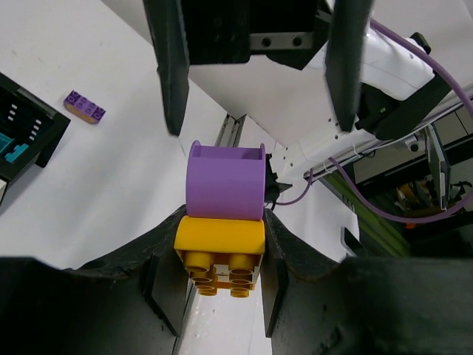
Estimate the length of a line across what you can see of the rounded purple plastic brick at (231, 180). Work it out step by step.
Real size ≈ 3.1 cm
Opposite edges: (186, 178), (264, 182)
Apparent size = √((264 - 186)² + (182 - 178)²) = 78 px
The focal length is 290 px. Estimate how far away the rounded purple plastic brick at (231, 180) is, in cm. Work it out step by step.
Distance = focal length · real size / apparent size = 290 · 3.1 / 78 = 11.5 cm
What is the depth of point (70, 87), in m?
0.525
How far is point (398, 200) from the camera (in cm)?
443.5
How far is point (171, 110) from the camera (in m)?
0.133
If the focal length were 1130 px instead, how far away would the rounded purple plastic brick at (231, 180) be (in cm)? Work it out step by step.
Distance = focal length · real size / apparent size = 1130 · 3.1 / 78 = 44.9 cm
